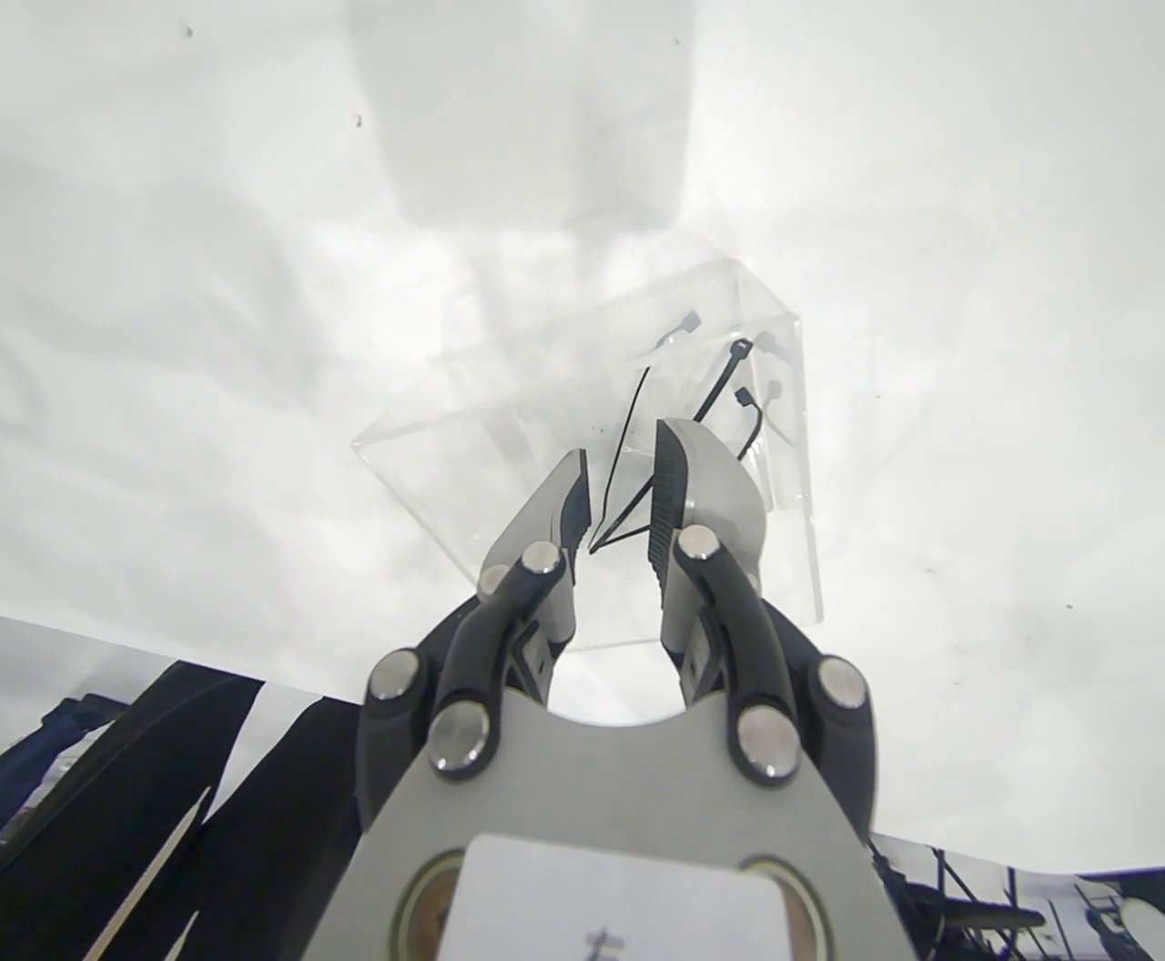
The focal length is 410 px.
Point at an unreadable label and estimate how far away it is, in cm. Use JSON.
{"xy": [602, 900], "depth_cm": 4.7}
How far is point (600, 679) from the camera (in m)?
0.227
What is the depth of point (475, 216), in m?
0.096
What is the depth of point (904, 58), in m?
0.077
